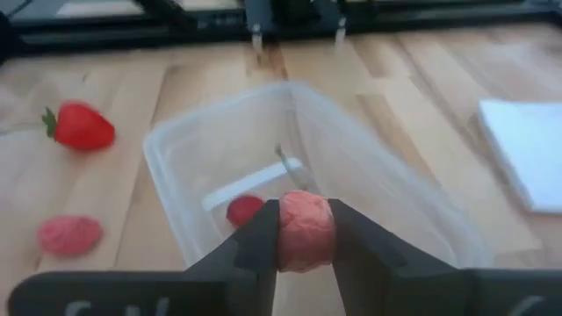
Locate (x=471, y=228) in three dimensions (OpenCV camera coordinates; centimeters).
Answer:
(13.0, 4.6, 18.9)

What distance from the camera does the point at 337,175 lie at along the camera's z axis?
221 millimetres

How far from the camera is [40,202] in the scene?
20.8 cm

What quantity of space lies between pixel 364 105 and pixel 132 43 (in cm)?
30.0

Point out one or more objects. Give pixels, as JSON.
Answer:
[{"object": "clear tupperware", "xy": [176, 145]}]

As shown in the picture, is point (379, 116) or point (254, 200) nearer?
point (254, 200)

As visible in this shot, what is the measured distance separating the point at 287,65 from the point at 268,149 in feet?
0.46

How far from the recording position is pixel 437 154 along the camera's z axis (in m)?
0.23

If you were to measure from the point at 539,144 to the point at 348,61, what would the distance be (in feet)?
0.65

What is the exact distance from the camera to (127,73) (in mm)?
326

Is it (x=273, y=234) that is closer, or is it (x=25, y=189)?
(x=273, y=234)

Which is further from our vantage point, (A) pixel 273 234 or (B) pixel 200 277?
(A) pixel 273 234

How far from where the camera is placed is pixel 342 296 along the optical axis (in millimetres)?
87

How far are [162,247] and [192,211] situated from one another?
0.03m

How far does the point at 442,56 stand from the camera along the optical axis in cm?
34.2

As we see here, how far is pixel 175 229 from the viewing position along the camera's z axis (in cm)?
19.2

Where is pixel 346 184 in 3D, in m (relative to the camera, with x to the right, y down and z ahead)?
(0.051, 0.019, 0.215)

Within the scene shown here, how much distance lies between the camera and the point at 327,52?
1.157 feet
